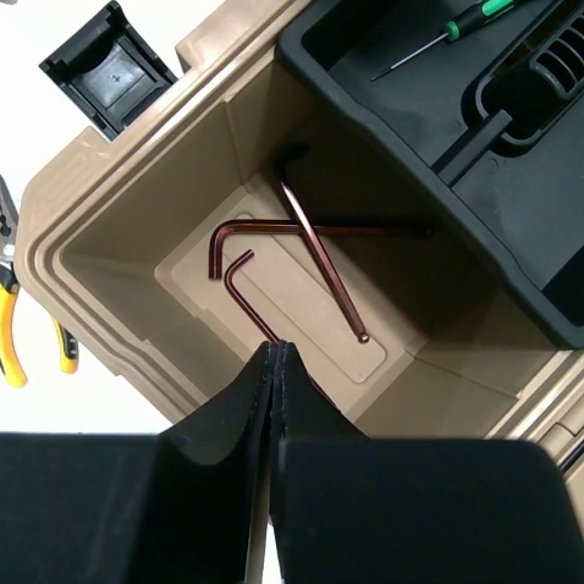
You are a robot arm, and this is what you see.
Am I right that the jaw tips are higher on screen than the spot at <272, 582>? yes
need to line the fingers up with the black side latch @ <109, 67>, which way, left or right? left
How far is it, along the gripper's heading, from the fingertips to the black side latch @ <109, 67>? approx. 16.7 centimetres
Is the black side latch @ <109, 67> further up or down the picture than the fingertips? up
